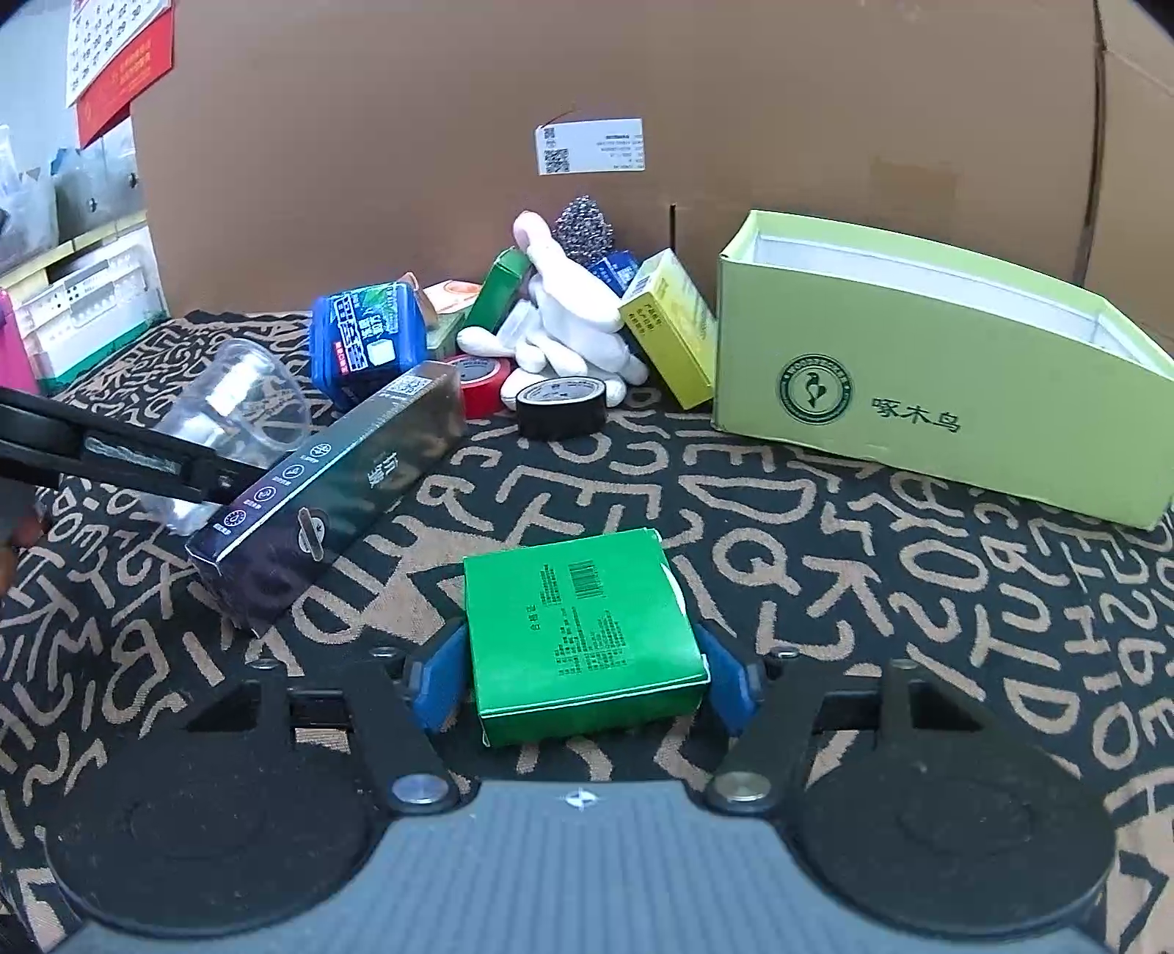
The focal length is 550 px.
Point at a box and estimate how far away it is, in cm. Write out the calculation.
Pixel: (580, 634)
Endpoints: (471, 654), (686, 618)
Apparent size = √((686 − 471)² + (654 − 618)²) = 218 px
Physical size ≈ 5.1 cm
Depth = focal length × physical size ÷ apparent size = 550 × 5.1 ÷ 218 = 12.9 cm
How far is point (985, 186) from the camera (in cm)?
25.8
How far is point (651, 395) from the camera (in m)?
0.294
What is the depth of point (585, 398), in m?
0.254
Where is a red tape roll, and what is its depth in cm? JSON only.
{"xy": [483, 376], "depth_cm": 28.0}
